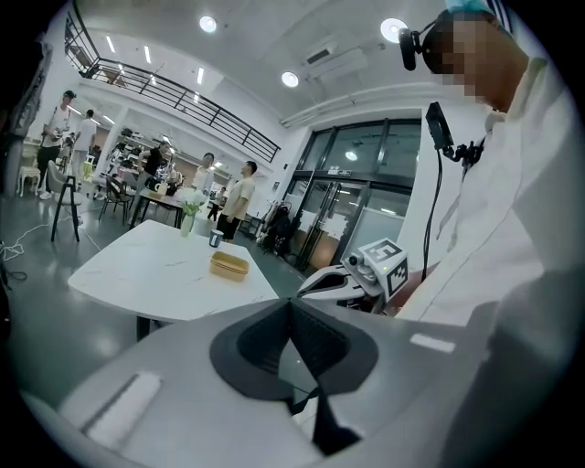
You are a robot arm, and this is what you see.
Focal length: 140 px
lens-to-spot at (360, 187) distance ... 2.8 metres
depth of the spot at (394, 250) ... 0.2 metres
true distance the spot at (394, 250) to the spot at (264, 143) ... 5.3 metres
nearer of the spot at (357, 162) and the spot at (264, 143) ... The spot at (357, 162)
measured depth of the spot at (230, 306) ... 0.4 metres
deeper object, the spot at (176, 233) vs the spot at (309, 225) ... The spot at (309, 225)
